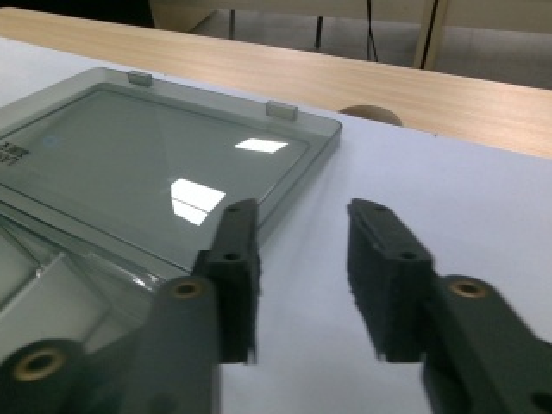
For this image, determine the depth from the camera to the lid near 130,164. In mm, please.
218
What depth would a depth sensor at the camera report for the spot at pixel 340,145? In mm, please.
215
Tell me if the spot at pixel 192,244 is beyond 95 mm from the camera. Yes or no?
yes
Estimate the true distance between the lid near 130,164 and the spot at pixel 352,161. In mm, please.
128
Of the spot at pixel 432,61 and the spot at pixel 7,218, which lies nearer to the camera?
spot at pixel 7,218
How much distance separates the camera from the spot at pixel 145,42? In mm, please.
380
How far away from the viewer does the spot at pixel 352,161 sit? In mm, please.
206
